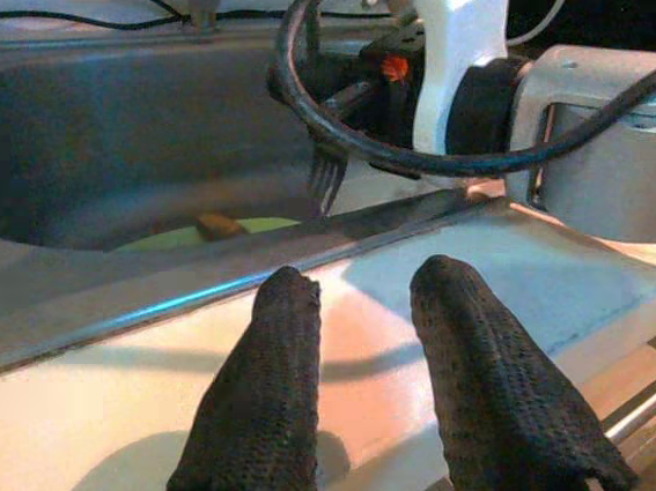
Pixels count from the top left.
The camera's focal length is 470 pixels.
(1) Next, the distance between the surface at 538,371 and the surface at 44,84. [inches]
Solution: 18.1 in
(2) Which is nearest the camera out of the surface at 13,352 and the surface at 476,285?
Solution: the surface at 476,285
(3) How far into the scene is the surface at 44,84, counting from the camera in inches?
Solution: 15.7 in
(4) From where this photo was taken, how far away is the surface at 646,94 in inches?
Solution: 5.2 in
(5) For this photo, is the surface at 433,69 or the surface at 538,371 closer to the camera?
Solution: the surface at 538,371
